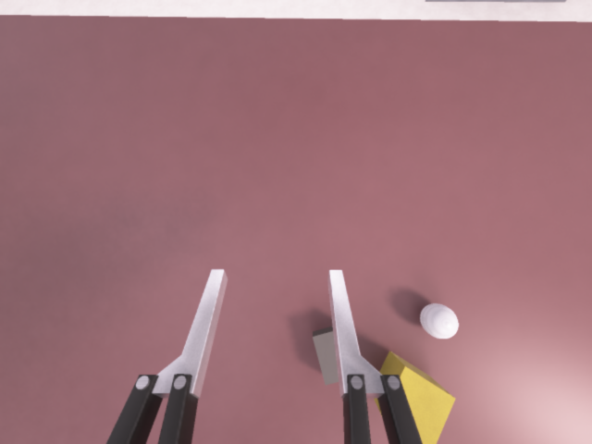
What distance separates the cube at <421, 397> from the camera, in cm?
17.5 cm

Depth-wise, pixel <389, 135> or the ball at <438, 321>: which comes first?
the ball at <438, 321>

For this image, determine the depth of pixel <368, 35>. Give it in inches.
11.9 in

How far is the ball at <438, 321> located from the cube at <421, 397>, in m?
0.058 m

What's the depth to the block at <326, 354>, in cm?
20.4 cm

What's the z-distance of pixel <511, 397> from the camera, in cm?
20.2 cm

